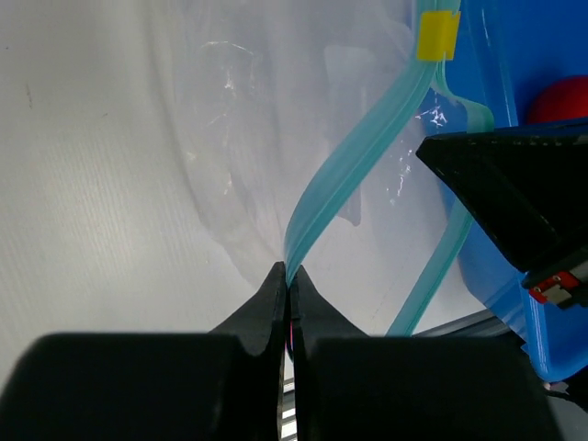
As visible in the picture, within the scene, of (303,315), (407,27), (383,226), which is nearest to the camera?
(303,315)

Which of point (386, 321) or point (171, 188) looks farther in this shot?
point (386, 321)

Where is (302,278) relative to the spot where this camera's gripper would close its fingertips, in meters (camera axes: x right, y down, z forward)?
(0.004, -0.001, -0.027)

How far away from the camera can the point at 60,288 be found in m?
0.290

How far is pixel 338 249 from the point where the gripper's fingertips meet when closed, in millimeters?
223

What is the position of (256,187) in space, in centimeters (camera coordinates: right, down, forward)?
(-3.4, -3.2, 31.9)

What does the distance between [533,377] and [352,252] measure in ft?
1.128

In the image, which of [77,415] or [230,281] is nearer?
[77,415]

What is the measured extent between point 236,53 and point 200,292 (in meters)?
0.209

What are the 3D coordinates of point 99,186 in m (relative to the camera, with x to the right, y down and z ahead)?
(-0.152, -0.029, 0.277)

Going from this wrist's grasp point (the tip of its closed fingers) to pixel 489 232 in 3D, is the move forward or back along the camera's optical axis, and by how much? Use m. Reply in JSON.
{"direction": "forward", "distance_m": 0.028}

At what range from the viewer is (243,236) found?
329 mm

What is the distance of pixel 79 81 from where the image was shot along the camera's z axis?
0.826 feet

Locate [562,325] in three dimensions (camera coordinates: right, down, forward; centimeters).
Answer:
(28.7, 10.9, 38.0)

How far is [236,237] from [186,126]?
0.105 m

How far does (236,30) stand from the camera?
10.82 inches

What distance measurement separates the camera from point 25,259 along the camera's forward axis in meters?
0.275

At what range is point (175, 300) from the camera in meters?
0.327

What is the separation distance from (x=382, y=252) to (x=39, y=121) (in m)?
0.324

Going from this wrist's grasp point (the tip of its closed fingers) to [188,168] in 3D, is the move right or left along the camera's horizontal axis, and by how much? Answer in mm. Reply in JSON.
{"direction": "left", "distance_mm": 86}

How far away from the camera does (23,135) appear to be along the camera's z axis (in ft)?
0.823

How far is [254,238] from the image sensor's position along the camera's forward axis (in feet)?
1.093

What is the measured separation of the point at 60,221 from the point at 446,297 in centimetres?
41.4

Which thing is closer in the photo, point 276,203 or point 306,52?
point 306,52

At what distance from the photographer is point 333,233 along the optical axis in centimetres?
36.0

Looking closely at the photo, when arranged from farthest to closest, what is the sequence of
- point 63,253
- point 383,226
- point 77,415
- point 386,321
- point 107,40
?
point 386,321 → point 383,226 → point 63,253 → point 107,40 → point 77,415

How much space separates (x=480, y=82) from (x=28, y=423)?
0.260 m
